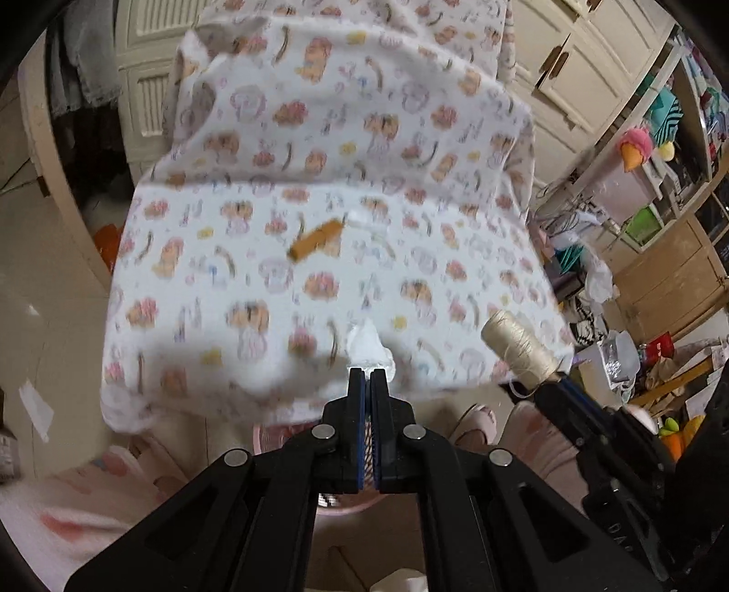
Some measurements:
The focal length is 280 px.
Between the wooden clothespin @ (315, 240) and the spot at pixel (339, 210), the one lying at greater depth is the spot at pixel (339, 210).
Straight-line distance, the spot at pixel (394, 64) to the wooden clothespin @ (315, 240): 20.1 cm.
The spot at pixel (597, 387) is at a depth of 72.5 cm.
Measured point to point, the spot at pixel (339, 210) and the spot at pixel (597, 387) are 106.4 cm apart.
The vector from the spot at pixel (374, 241) to the spot at pixel (582, 248) has a length of 112.3 cm.
In the real scene, the spot at pixel (484, 379) and the spot at pixel (254, 202) are separated by 31.8 cm, point to point.
